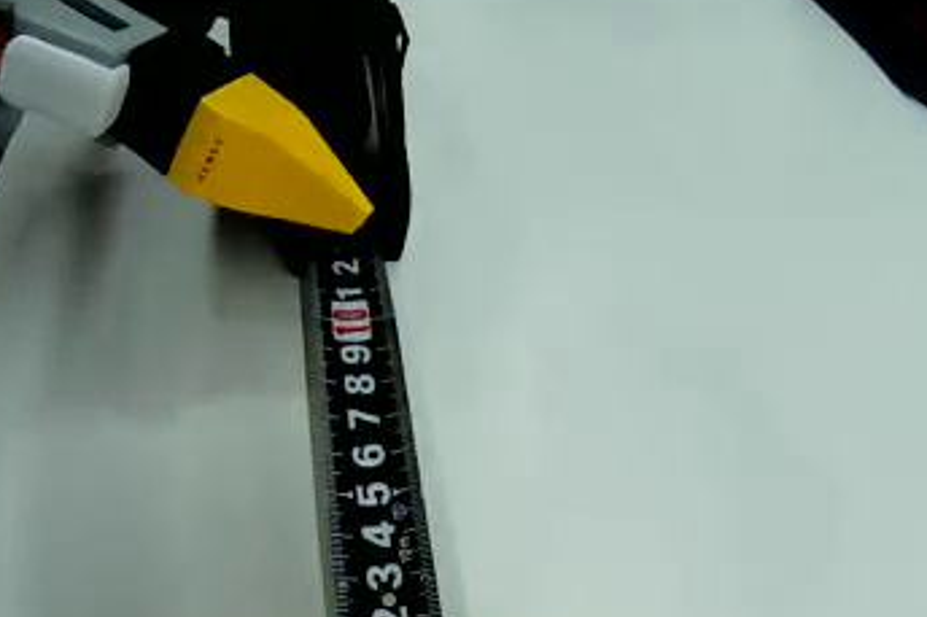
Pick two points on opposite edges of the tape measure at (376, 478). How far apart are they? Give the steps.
True size ≈ 2.2 cm
Endpoints: (319, 485), (418, 473)
Apparent size = √((418 - 319)² + (485 - 473)²) = 100 px
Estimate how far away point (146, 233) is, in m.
0.190
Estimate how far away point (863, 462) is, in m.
0.138
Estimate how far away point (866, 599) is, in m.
0.120
